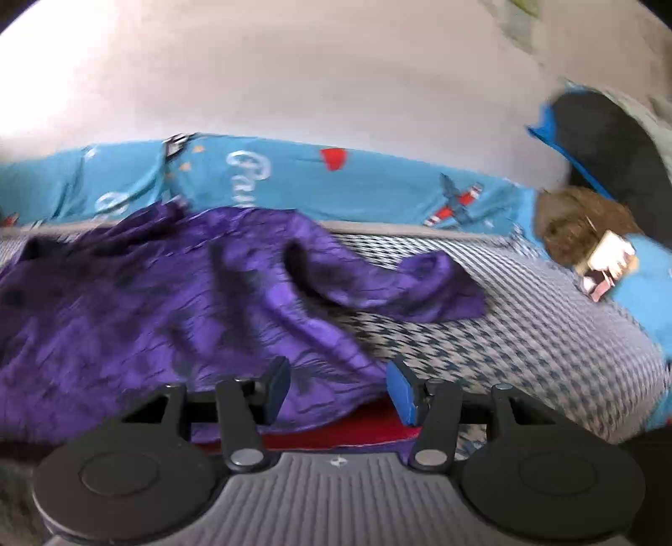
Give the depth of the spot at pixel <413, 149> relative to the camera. 0.738 m.
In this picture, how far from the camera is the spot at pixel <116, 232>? 0.386 m.
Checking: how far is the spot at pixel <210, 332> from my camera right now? 0.263 m.
